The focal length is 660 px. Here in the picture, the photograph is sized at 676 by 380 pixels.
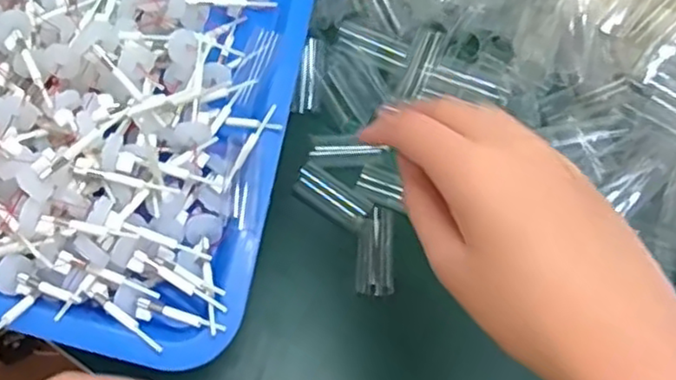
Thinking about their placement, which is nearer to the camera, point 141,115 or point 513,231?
point 513,231

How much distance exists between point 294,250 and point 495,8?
8.79 inches

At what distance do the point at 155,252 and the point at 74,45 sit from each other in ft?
0.405

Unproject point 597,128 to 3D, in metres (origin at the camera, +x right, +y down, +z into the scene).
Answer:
(0.155, -0.039, 0.433)

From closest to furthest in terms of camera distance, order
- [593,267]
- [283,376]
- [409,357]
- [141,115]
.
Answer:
[593,267], [141,115], [283,376], [409,357]

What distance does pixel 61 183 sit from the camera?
13.28 inches

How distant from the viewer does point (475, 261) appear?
0.253 m

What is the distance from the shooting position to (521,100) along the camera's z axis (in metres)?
0.439

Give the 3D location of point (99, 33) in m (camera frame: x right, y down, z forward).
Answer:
(-0.134, -0.088, 0.347)

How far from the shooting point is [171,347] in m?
0.327

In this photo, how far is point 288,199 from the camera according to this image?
0.428 m

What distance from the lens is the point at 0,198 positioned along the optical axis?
0.341 m

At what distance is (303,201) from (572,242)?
0.213m

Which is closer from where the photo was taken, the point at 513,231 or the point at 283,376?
the point at 513,231

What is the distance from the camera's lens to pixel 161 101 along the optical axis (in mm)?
348

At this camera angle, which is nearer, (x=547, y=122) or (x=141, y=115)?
(x=141, y=115)

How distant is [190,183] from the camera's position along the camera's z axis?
14.99 inches

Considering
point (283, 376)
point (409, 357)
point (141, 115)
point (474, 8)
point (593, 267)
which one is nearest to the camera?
point (593, 267)

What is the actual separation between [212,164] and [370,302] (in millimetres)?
126

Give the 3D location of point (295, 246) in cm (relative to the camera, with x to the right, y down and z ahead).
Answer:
(-2.8, 3.5, 41.8)

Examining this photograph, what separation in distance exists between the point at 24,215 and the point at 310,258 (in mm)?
174

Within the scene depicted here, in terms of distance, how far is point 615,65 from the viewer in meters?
0.446

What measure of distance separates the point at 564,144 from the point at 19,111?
324 mm
